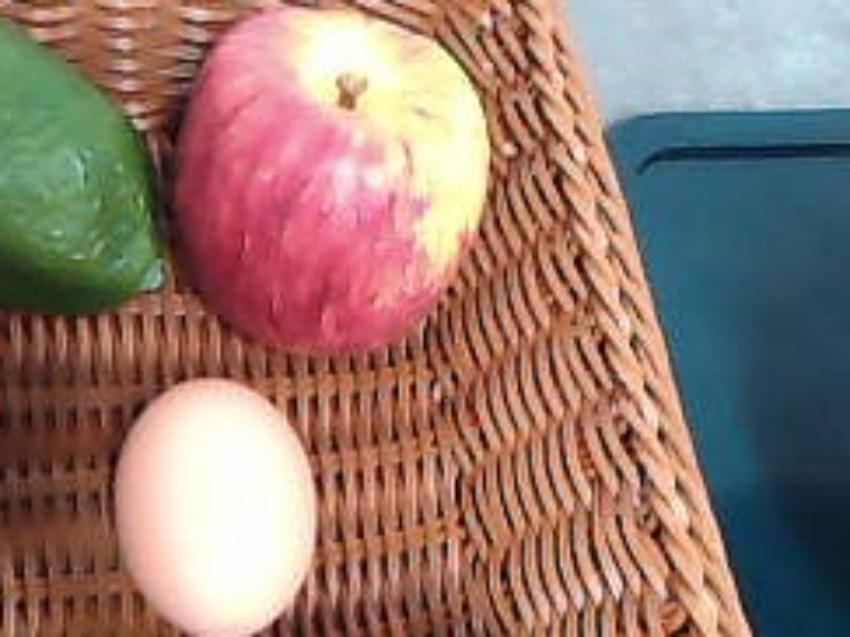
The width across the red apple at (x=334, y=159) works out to seven centimetres.
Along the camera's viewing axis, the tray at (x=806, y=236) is forty-five centimetres out.
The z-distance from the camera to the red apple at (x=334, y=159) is thirty-three centimetres.
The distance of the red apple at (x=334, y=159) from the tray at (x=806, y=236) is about eighteen centimetres.
